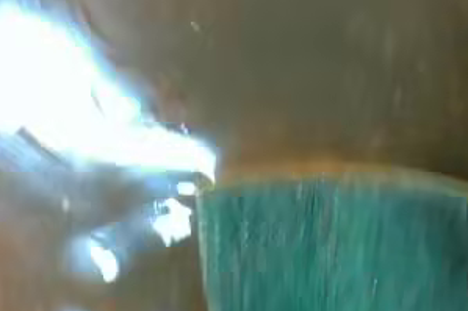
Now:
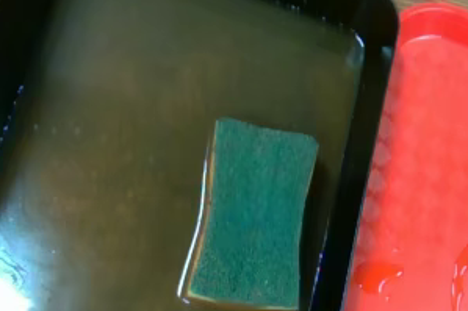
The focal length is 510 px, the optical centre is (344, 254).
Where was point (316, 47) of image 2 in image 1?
out of view
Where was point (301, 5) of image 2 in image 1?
out of view
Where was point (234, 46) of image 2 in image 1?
out of view
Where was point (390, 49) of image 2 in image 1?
out of view
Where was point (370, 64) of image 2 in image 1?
out of view
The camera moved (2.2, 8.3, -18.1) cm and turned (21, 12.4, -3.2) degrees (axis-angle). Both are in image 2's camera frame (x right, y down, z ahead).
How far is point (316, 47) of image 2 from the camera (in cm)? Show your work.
In image 1: out of view, so can't triangulate
Depth ≈ 30.5 cm
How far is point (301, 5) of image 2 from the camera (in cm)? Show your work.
In image 1: out of view, so can't triangulate
Depth ≈ 30.0 cm
